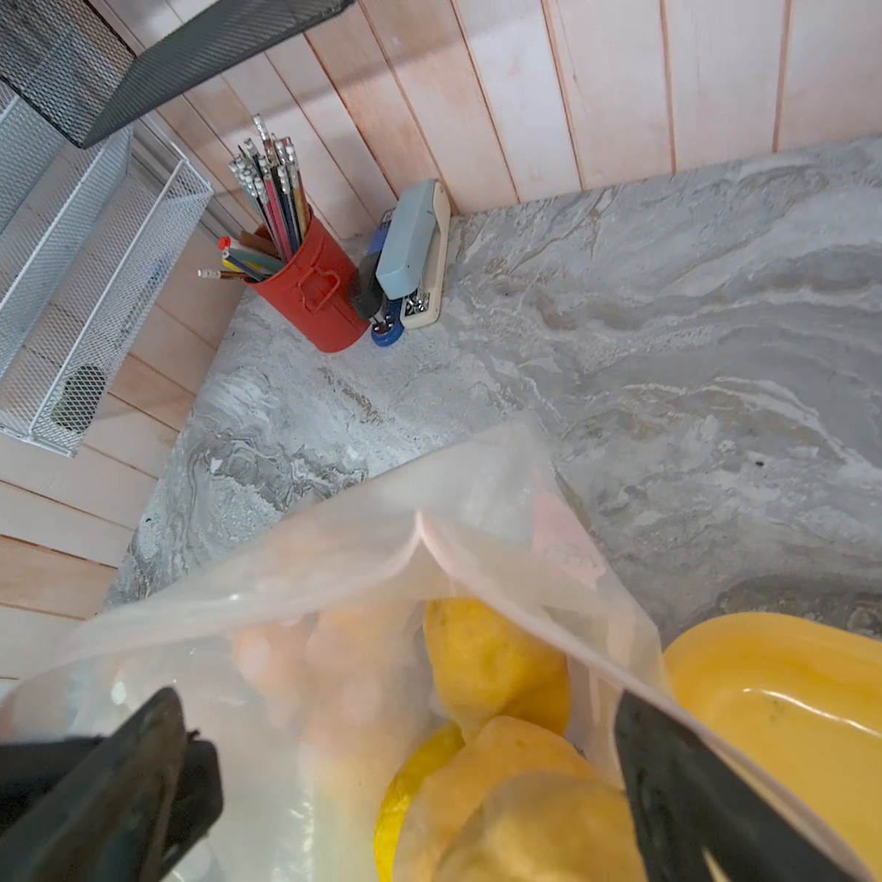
is the stapler at pixel 414,249 close enough for the fingertips if they can only reach 20 cm? Return a boolean.
Answer: false
Is the gripper located right or left of the red pencil cup at pixel 306,289 in the camera view?
Answer: right
Does pushing the gripper 80 cm ahead make its fingertips overshoot the red pencil cup at pixel 306,289? Return a boolean.
Answer: true
